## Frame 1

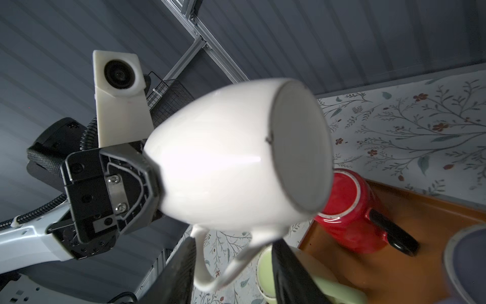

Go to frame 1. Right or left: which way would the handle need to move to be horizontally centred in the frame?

left

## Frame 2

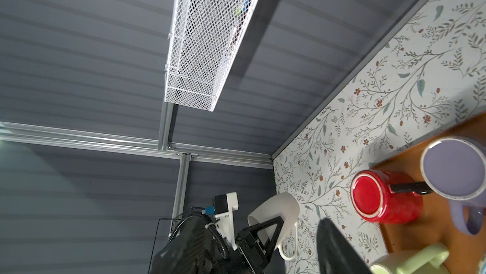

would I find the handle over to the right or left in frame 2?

right

